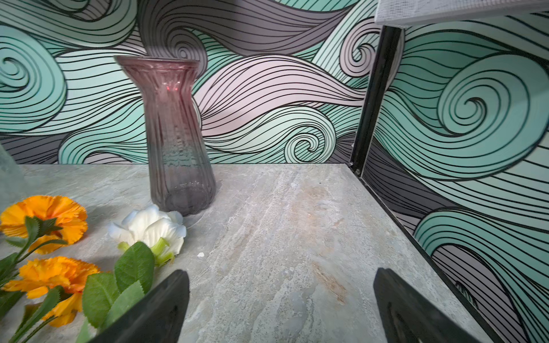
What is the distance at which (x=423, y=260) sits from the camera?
272mm

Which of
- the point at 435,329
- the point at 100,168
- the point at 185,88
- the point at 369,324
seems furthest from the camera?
the point at 100,168

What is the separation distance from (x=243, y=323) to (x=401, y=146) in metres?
0.401

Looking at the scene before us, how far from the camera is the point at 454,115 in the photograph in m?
0.289

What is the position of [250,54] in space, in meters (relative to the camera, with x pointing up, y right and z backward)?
(0.239, -0.063, -0.428)

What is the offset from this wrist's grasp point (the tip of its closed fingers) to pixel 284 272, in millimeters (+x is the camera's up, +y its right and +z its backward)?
(-72, 7, -150)

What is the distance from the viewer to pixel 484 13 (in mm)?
192

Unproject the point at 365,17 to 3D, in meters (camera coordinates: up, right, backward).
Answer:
(0.304, 0.186, -0.414)

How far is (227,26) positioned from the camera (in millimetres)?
402

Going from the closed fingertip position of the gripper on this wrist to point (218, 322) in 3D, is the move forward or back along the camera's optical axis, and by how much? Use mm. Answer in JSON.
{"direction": "forward", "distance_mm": 100}

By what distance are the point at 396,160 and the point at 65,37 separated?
2.312ft

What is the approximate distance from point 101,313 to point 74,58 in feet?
1.550

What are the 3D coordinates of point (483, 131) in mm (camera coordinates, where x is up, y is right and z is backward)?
(47, 268, -252)

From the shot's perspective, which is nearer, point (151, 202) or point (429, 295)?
point (429, 295)

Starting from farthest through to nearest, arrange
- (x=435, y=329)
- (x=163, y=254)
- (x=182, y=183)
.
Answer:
(x=182, y=183) > (x=163, y=254) > (x=435, y=329)

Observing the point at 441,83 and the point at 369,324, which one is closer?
the point at 369,324

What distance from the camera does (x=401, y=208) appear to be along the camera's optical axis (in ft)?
1.304

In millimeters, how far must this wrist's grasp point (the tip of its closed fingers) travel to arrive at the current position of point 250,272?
166

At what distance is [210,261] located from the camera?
0.250 metres

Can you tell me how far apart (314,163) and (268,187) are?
15.7cm

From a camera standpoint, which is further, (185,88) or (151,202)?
(151,202)

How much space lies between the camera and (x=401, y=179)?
40.0 centimetres

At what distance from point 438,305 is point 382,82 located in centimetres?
40.2

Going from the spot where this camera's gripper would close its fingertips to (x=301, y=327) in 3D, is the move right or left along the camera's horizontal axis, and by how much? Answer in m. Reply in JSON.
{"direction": "right", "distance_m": 0.022}

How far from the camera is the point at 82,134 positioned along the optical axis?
0.450 meters

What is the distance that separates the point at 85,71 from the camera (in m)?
0.402

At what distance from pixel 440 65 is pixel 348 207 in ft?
0.860
